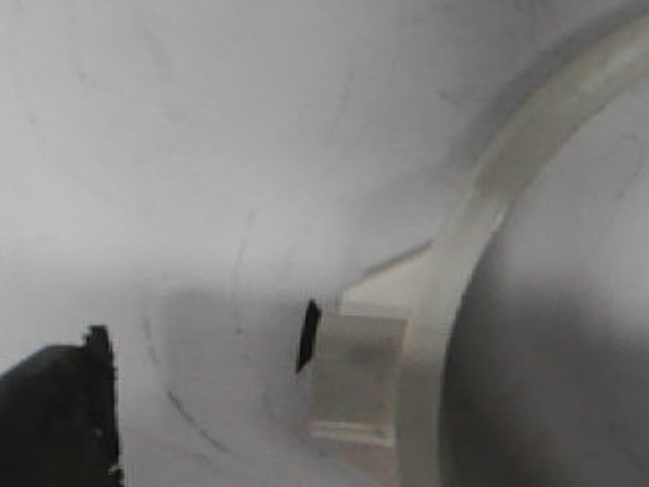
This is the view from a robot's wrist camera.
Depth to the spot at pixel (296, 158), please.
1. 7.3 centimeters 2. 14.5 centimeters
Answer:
2
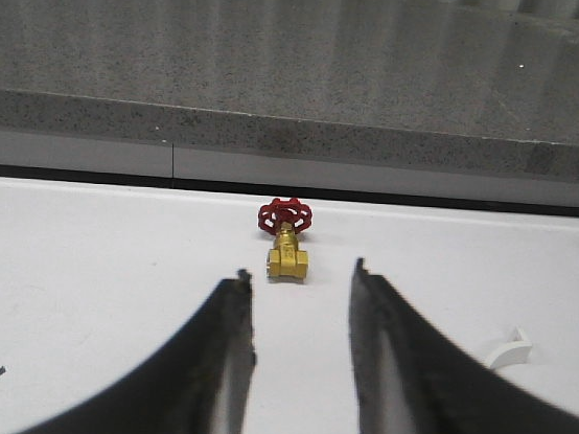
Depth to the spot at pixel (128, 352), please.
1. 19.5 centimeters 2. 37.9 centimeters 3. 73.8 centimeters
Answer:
2
